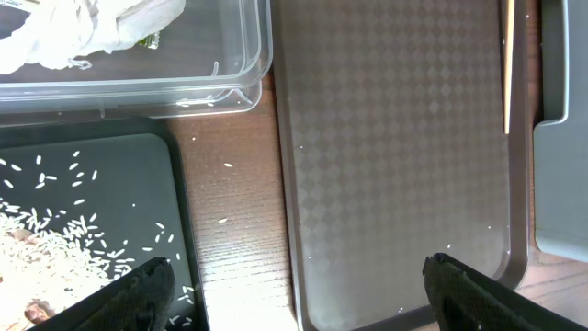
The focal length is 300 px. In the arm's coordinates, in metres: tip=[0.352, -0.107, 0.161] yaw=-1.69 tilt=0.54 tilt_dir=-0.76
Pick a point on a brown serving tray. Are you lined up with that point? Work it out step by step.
Brown serving tray: at (407, 166)
Where the gripper would land: (228, 198)
Gap right in the picture ≈ 0.183 m
Gap up in the picture ≈ 0.028 m
Picture right, in the arm's axes = (cos(yaw), sin(yaw)) = (cos(-1.69), sin(-1.69)) = (-0.119, -0.993)
Picture up, in the arm's axes = (-sin(yaw), cos(yaw)) = (0.993, -0.119)
Move = gap right × picture right + gap up × picture up = 0.183 × (-0.119, -0.993) + 0.028 × (0.993, -0.119) = (0.006, -0.185) m
Goal = tip + move = (0.352, -0.107) + (0.006, -0.185) = (0.358, -0.292) m
Distance to move = √(0.006² + (-0.185)²) = 0.185 m
Lined up (within 0.02 m)? 0.185 ≥ 0.02, so no
